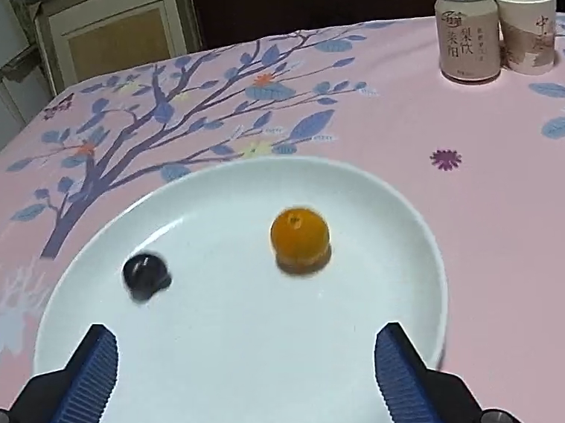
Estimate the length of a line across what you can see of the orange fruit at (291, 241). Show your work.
Real span ≈ 3.6 cm
Edges: (271, 243), (329, 238)
Span in the image = √((329 − 271)² + (243 − 238)²) = 58 px
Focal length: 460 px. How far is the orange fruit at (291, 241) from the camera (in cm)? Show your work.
Depth = focal length × real span ÷ span in the image = 460 × 3.6 ÷ 58 = 28.6 cm
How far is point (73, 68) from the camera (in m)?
1.489
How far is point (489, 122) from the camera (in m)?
0.360
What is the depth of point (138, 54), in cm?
139.5
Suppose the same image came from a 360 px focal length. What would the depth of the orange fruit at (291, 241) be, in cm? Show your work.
Depth = focal length × real span ÷ span in the image = 360 × 3.6 ÷ 58 = 22.3 cm
